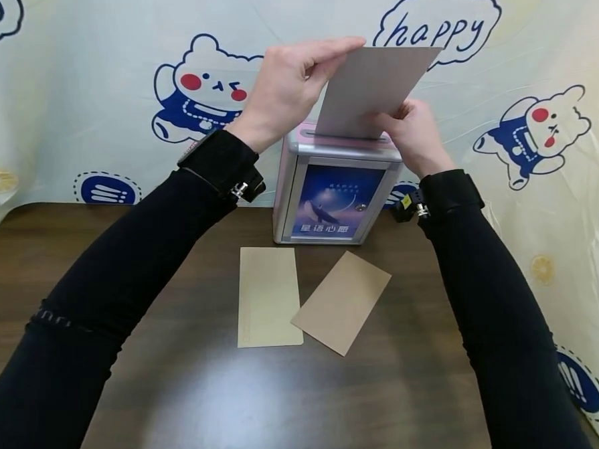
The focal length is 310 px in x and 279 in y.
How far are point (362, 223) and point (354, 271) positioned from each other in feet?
0.359

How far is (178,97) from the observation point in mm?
503

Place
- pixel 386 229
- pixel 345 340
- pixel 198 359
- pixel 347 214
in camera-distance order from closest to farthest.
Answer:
pixel 198 359, pixel 345 340, pixel 347 214, pixel 386 229

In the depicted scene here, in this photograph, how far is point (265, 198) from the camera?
73.4 centimetres

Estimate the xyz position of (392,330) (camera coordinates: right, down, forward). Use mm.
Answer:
(171, 215, 570)

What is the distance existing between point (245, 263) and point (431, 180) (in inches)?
15.41

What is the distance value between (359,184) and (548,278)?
1.274ft

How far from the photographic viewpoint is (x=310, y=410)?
0.462 meters

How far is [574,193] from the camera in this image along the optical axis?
1.611ft

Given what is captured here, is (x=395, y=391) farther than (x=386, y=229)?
No

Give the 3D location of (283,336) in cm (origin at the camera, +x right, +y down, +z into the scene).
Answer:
(-2.7, 20.9, 52.8)

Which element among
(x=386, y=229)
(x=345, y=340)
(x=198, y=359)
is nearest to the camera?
(x=198, y=359)

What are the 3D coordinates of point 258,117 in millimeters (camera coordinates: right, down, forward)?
(-39, -111, 292)

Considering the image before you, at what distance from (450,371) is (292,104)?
0.533m

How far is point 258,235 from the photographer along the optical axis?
0.689 metres

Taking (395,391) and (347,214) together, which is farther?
(347,214)

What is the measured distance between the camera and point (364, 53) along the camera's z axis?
1.252ft

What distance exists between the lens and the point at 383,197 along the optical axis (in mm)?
576

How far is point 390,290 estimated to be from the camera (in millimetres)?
629

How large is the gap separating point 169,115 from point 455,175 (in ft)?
1.502

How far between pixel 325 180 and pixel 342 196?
2.24 inches

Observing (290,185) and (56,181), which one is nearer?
(290,185)

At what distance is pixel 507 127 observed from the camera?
638 millimetres
